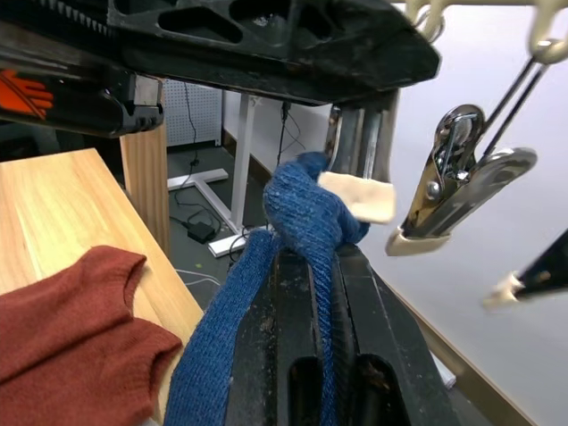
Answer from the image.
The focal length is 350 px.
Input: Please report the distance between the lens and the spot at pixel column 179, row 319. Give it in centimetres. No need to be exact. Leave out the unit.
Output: 29
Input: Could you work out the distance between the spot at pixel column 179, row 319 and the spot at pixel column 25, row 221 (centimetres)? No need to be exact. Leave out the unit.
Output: 21
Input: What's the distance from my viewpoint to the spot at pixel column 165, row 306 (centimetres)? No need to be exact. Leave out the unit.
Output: 30
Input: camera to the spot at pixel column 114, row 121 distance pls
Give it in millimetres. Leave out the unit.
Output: 96
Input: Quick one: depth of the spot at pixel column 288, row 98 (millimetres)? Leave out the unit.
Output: 89
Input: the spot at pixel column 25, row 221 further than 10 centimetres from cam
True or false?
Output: true
